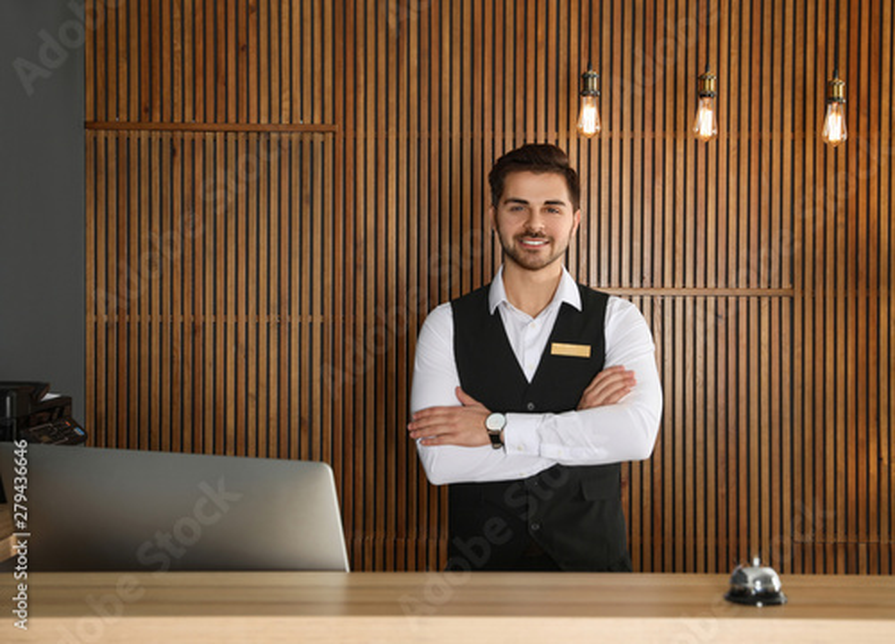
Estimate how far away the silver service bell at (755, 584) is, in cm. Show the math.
Opposite edges: (724, 597), (786, 597)
Real size ≈ 11.0 cm
Size in the image = 786 - 724 = 62 px
Focal length ≈ 900 px
Distance from the camera = focal length * real size / size in the image = 900 * 11.0 / 62 = 159.7 cm
